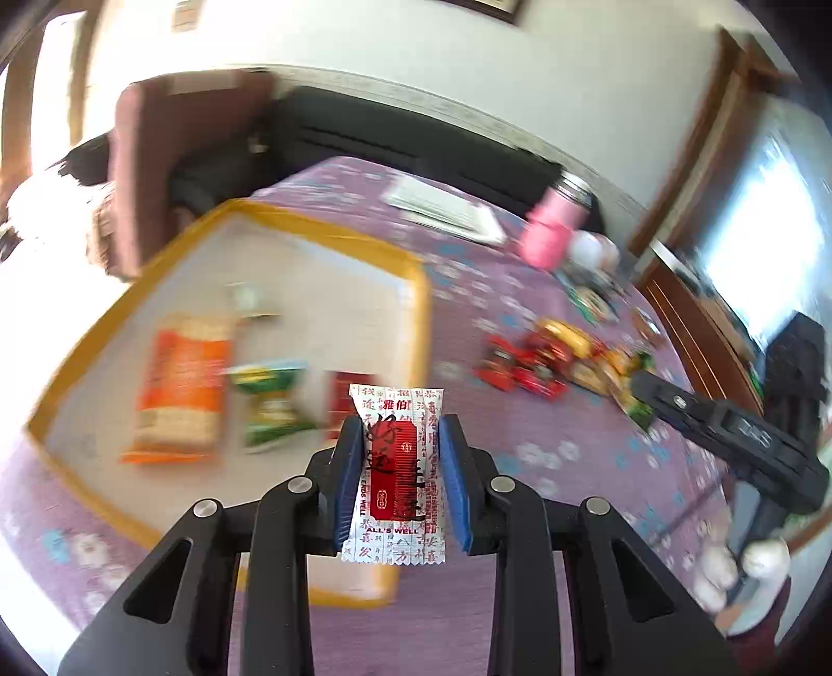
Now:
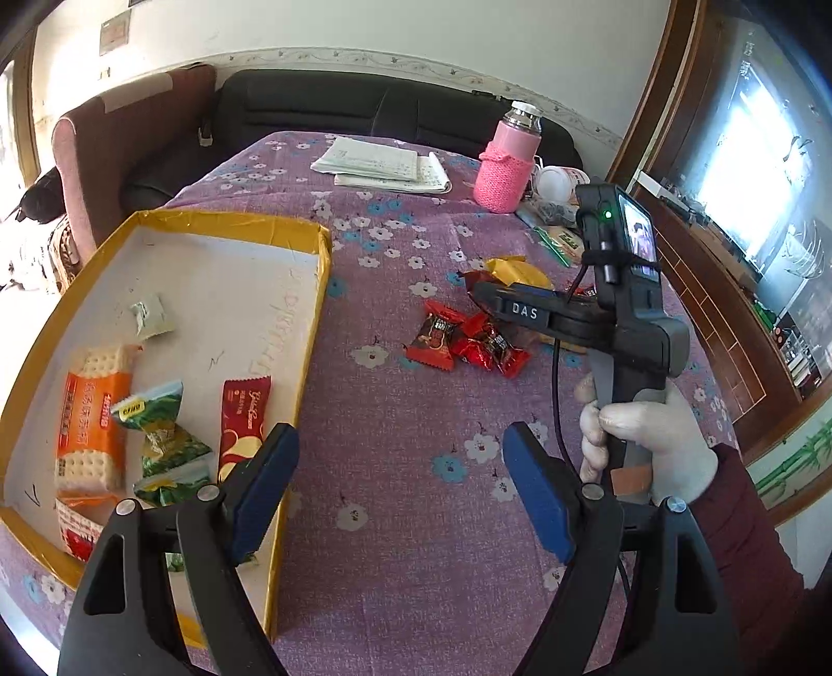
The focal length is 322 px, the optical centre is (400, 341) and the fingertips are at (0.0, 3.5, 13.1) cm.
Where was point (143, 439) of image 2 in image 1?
[243, 407]
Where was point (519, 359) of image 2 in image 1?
[557, 391]
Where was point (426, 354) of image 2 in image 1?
[490, 376]
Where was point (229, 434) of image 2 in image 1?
[336, 415]
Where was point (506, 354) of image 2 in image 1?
[549, 386]
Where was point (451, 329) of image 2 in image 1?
[509, 360]
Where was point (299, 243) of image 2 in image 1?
[390, 266]
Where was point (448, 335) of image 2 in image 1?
[506, 364]
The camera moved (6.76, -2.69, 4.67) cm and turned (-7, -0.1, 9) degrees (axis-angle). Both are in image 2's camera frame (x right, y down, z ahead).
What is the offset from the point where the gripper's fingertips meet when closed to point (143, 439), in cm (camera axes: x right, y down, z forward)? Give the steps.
Same point in image 1: (243, 407)
Lens distortion: too large to triangulate
Estimated depth ~ 14.9 cm
Right of the camera ~ -16.5 cm
Down from the camera ~ 6.2 cm
Offset = (right, down, depth) - fingertips = (-16.5, 6.2, 14.9) - (0.0, 3.5, 13.1) = (-16.5, 2.7, 1.8) cm
Between the fingers? no
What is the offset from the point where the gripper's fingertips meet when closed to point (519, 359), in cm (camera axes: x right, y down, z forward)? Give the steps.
Same point in image 1: (557, 391)
Lens distortion: too large to triangulate
Estimated depth ~ 26.7 cm
Right of the camera ~ 10.4 cm
Down from the camera ~ 1.6 cm
Offset = (right, down, depth) - fingertips = (10.4, 1.6, 26.7) - (0.0, 3.5, 13.1) = (10.4, -1.9, 13.6) cm
Between the fingers? no
